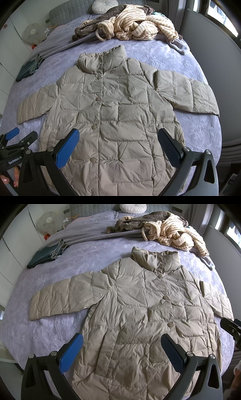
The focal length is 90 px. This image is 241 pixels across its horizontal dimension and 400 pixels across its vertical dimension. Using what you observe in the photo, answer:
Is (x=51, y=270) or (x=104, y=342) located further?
(x=51, y=270)

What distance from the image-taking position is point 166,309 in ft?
0.851

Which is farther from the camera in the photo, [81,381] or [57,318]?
[57,318]

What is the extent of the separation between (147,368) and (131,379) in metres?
0.047

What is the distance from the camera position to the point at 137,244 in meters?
0.475

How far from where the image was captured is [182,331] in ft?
0.731

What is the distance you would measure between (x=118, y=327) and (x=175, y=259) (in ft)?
1.193

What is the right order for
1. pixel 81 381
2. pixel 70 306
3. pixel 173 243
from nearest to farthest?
pixel 81 381 → pixel 70 306 → pixel 173 243

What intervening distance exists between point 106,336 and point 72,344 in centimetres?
16.1

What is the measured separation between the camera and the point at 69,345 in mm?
81

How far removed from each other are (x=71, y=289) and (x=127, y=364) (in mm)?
309

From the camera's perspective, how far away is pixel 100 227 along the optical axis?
1.996ft

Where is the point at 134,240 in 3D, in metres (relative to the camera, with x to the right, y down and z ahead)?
(0.092, -0.444, 0.503)

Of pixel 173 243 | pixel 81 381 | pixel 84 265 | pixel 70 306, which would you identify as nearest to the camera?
pixel 81 381

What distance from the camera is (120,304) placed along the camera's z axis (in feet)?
0.912

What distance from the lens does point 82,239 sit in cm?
51.9

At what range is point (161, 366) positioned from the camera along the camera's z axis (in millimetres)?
178

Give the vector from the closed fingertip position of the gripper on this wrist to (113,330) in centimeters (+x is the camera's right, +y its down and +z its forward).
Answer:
(-1.8, 3.0, 11.7)

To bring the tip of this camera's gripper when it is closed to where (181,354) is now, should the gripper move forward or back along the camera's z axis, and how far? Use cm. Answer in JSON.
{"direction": "back", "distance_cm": 6.7}

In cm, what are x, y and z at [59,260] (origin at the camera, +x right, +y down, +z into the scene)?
(-38.5, -29.2, 44.3)

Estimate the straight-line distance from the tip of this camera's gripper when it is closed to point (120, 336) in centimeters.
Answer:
11.4

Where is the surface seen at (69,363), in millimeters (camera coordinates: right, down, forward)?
(-52, 57, 72)

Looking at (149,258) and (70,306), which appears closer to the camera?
(70,306)

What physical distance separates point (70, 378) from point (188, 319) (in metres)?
0.407

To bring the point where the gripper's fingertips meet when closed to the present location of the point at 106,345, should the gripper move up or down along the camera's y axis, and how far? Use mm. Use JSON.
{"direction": "down", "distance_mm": 66}

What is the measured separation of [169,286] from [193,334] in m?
0.191

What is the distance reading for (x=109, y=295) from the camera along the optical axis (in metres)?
0.290
